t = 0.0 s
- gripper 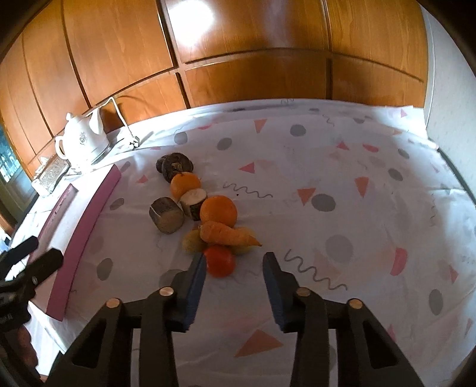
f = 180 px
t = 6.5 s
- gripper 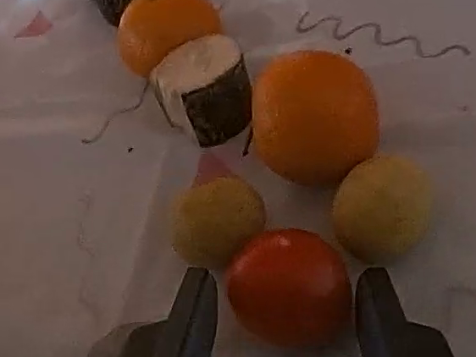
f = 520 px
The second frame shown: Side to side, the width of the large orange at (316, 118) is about 3.5 centimetres.
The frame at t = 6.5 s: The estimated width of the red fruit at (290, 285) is 2.9 centimetres.
